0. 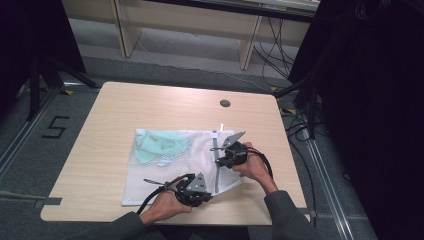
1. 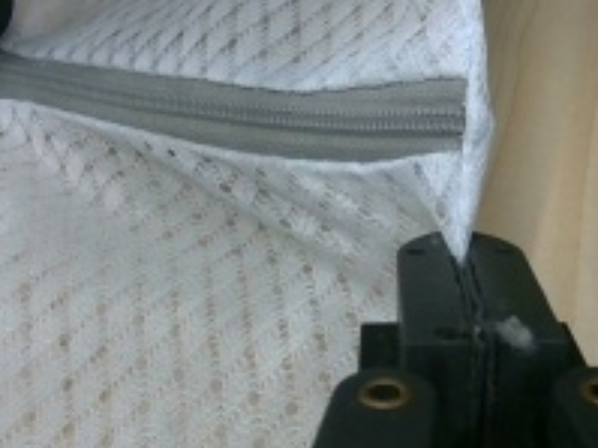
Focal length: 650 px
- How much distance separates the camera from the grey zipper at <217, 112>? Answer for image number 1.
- 16cm
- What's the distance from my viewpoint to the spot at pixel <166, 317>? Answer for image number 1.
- 14cm
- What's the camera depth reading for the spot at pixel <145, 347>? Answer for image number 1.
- 13cm
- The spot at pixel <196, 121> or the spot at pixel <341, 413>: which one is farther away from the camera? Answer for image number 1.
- the spot at pixel <196, 121>
